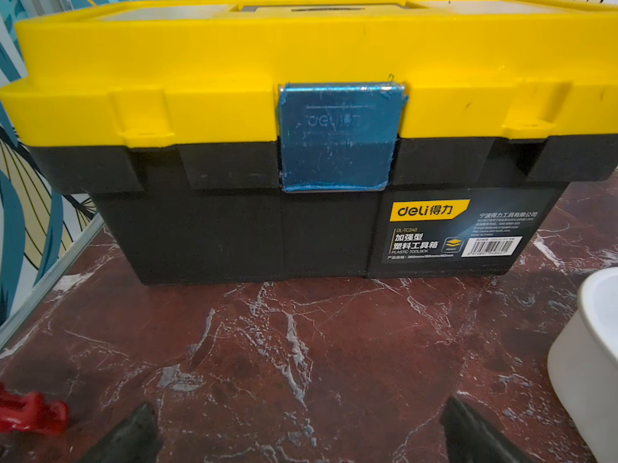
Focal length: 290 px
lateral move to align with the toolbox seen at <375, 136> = right 0.041 meters
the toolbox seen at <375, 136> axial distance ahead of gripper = 0.104 meters
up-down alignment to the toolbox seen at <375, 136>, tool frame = up 0.067 meters
